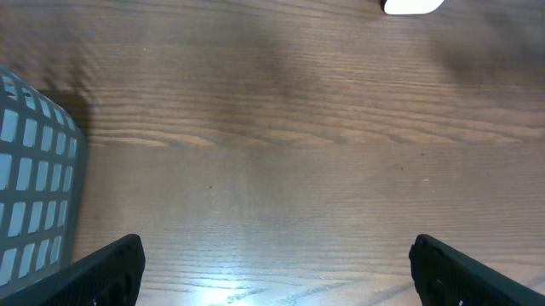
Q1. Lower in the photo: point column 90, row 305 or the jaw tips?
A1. point column 90, row 305

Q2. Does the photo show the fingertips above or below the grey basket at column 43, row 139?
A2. below

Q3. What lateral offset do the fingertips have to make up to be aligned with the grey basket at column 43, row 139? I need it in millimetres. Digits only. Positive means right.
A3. -210

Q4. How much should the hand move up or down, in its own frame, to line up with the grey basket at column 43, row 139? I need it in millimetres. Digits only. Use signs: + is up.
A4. -25

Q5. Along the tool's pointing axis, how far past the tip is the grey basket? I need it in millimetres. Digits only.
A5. 157

